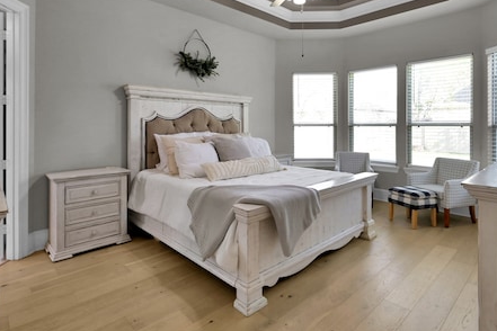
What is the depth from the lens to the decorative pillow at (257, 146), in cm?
360.9
